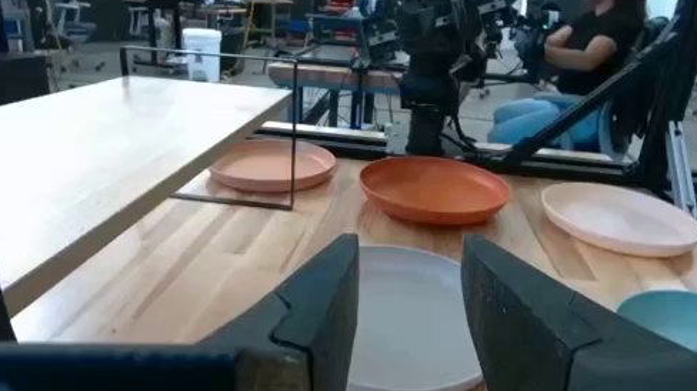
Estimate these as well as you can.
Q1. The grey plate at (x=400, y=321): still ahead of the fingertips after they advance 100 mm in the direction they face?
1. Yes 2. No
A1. 1

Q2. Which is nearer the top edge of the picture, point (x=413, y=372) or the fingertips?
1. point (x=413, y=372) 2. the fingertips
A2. 2

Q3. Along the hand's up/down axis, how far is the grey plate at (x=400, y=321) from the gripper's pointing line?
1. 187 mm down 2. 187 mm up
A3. 1

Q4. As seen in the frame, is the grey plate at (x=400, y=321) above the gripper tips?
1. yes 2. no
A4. 2

